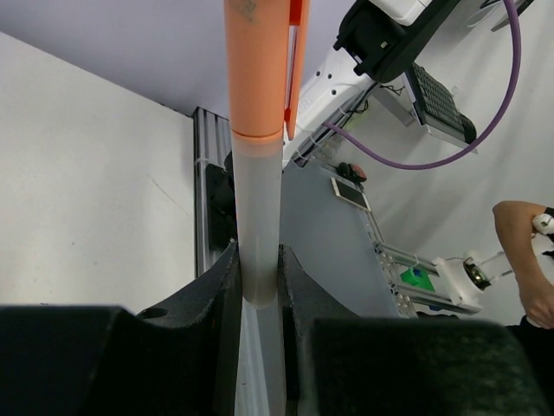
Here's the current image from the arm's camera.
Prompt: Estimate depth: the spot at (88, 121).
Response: 56.1 centimeters

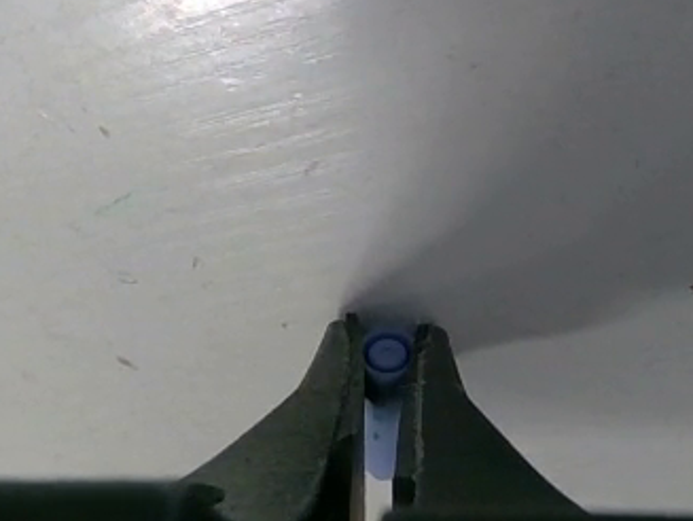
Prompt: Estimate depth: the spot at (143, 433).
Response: 18.3 centimeters

